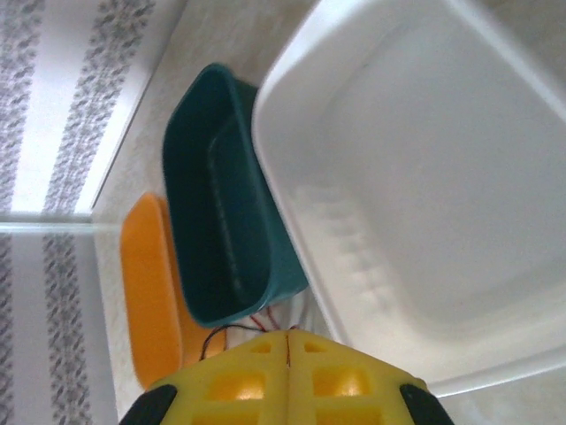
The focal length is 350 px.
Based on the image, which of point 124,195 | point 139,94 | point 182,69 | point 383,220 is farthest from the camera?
point 124,195

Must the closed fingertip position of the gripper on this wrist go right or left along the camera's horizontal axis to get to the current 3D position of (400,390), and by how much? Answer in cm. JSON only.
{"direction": "right", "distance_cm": 2.0}

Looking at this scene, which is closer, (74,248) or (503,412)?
(503,412)

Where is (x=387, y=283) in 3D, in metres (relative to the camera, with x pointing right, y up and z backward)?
(0.077, -0.049, -0.254)

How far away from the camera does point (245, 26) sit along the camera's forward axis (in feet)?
1.34

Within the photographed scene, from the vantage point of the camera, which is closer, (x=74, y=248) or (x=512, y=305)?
(x=512, y=305)

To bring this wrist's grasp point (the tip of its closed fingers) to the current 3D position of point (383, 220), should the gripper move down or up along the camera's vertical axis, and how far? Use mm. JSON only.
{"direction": "up", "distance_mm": 32}

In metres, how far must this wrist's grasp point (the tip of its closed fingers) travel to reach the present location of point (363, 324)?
0.14

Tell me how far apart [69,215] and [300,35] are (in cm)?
89.5

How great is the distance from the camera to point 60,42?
0.54 m

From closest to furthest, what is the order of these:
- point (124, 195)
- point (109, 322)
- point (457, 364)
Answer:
point (457, 364) → point (124, 195) → point (109, 322)

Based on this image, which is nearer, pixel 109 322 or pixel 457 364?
pixel 457 364

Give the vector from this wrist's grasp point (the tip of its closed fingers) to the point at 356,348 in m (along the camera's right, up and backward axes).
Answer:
(0.043, -0.043, -0.113)

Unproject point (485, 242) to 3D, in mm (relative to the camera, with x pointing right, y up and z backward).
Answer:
(124, -16, -211)

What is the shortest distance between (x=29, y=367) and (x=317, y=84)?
83.8 centimetres

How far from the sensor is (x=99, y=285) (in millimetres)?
897

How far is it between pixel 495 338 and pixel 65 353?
0.88 meters

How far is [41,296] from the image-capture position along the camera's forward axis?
0.81 m

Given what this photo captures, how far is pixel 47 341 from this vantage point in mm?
771

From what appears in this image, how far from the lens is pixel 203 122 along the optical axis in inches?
16.87

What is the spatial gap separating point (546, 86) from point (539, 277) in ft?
0.34

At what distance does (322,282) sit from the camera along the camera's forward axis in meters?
0.23

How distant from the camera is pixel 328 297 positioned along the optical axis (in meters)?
0.22

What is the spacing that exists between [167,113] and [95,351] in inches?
23.69

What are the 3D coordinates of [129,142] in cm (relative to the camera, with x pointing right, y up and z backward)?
(-31.4, 14.9, -70.7)

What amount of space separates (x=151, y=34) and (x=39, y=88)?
8.52 inches

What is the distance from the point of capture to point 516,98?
7.81 inches
